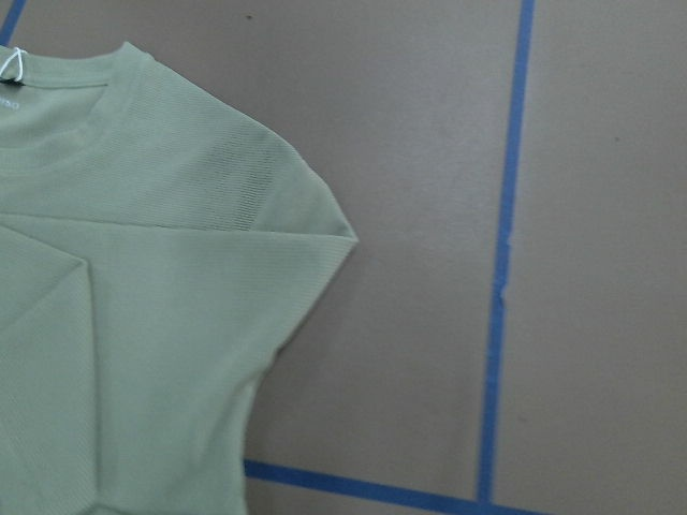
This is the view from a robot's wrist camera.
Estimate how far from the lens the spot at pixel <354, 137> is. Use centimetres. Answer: 36.6 cm.
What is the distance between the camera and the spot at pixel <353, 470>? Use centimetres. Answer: 30.8 cm.
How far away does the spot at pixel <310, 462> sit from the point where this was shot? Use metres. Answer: 0.309 m.
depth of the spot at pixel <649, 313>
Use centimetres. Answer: 33.5 cm.
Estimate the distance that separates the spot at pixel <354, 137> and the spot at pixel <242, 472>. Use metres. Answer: 0.240 m.
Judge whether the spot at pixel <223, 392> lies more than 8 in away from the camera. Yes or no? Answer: Yes.
